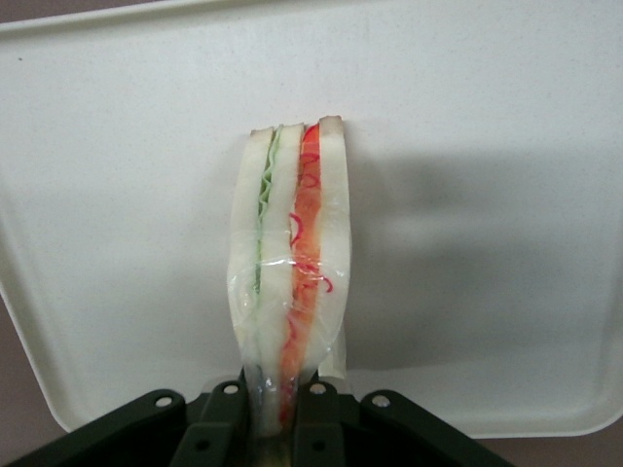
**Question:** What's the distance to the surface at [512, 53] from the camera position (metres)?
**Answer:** around 0.178 m

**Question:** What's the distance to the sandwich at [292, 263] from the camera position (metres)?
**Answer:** around 0.132 m

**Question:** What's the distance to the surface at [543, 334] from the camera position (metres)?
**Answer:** around 0.226 m

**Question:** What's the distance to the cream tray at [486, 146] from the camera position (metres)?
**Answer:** around 0.193 m

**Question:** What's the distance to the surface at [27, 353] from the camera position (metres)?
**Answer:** around 0.250 m

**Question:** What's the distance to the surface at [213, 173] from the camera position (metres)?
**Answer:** around 0.208 m

